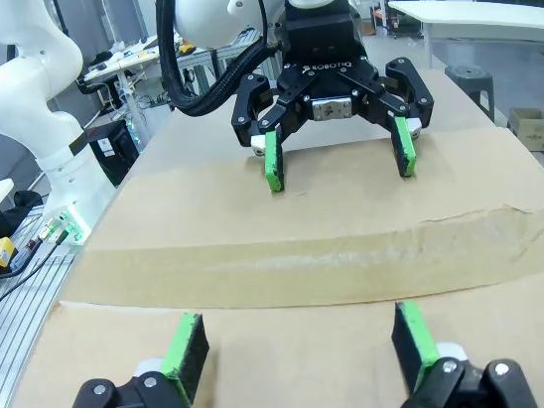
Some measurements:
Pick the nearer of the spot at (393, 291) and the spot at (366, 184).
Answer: The spot at (393, 291) sits closer.
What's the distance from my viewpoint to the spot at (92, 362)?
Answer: 0.156 m.
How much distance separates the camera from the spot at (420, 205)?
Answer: Roughly 0.215 m.
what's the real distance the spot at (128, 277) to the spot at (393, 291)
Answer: Estimated: 0.149 m.
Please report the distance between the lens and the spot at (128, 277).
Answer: Around 0.201 m.
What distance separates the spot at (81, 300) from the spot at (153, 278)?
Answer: Roughly 0.050 m.
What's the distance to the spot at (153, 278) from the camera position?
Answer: Approximately 0.197 m.
